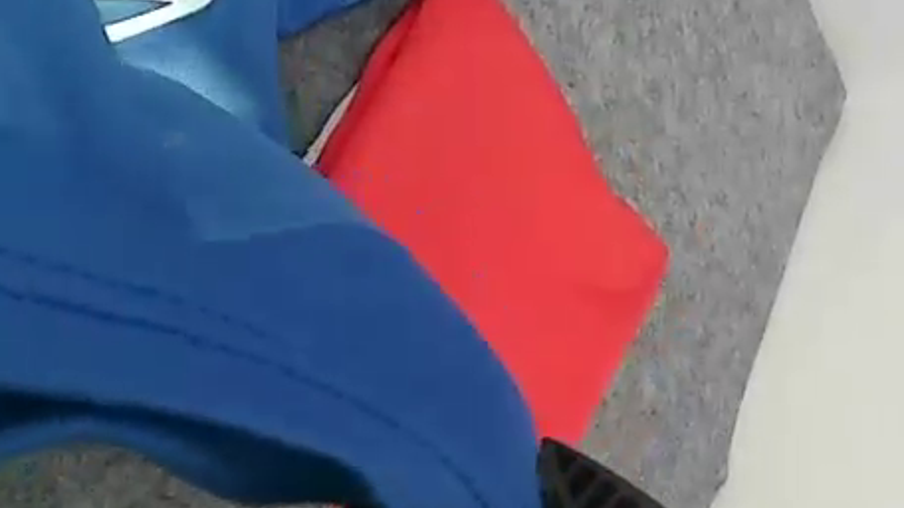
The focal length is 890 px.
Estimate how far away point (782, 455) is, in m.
0.552
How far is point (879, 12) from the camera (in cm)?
59.1
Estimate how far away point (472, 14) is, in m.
0.295
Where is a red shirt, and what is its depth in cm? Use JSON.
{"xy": [476, 169], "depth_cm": 28.5}
